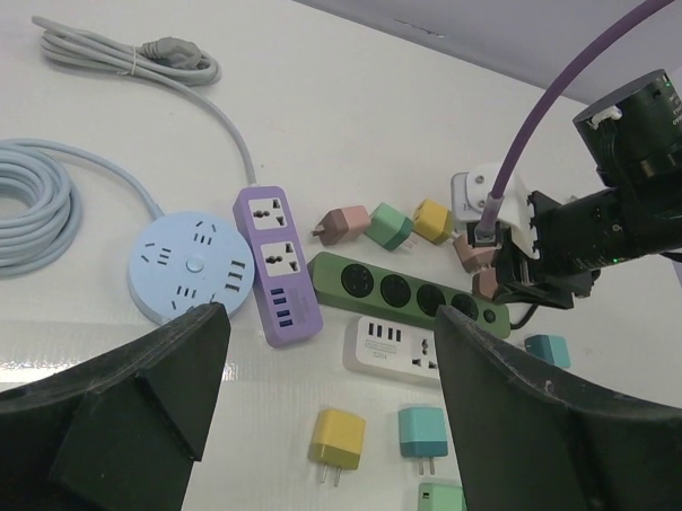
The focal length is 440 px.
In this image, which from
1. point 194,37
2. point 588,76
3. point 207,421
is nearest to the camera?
point 207,421

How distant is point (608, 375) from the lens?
588 mm

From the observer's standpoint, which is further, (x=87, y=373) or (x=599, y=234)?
(x=599, y=234)

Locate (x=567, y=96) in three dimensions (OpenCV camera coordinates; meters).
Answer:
(0.458, -0.322, 0.888)

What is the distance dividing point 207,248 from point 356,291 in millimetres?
150

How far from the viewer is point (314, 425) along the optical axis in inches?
16.04

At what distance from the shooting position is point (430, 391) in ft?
1.543

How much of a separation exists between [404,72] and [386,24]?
0.377ft

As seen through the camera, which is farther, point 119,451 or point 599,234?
point 599,234

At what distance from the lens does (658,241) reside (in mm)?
294

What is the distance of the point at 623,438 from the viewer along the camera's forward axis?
0.045 m

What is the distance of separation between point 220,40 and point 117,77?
0.141m

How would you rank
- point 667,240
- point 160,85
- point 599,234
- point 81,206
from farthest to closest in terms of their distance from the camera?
point 160,85 → point 81,206 → point 599,234 → point 667,240

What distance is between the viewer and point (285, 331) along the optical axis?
15.81 inches

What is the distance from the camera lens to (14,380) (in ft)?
1.087

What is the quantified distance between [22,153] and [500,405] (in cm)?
42.2

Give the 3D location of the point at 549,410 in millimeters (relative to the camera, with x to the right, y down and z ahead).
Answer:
(30, 22, 63)

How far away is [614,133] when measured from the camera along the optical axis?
0.279 meters

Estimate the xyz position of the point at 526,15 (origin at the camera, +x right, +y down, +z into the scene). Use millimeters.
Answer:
(305, -395, 721)

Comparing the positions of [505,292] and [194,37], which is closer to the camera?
[505,292]

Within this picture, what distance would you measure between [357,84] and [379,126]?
2.86 inches

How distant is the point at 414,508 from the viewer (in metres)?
0.414

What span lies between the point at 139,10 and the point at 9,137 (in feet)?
0.722
